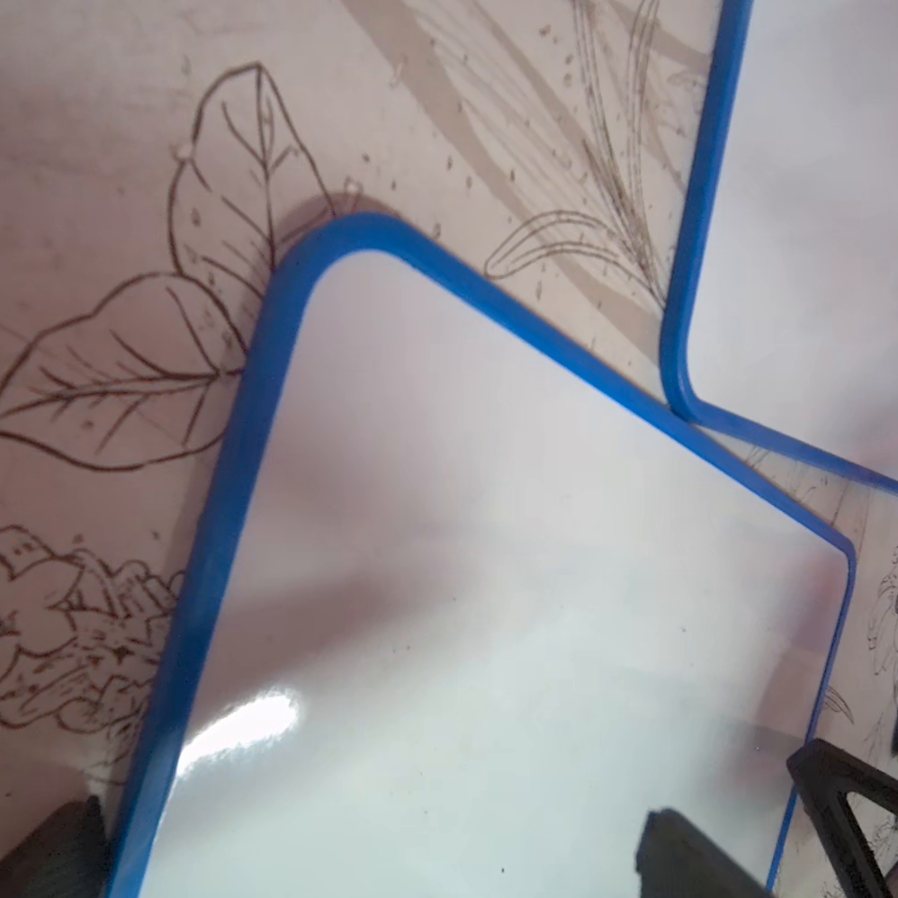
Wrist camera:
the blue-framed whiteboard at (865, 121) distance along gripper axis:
0.180 metres.
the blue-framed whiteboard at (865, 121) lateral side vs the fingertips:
Right.
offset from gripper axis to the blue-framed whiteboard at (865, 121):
0.171 metres to the right, 0.103 metres up.
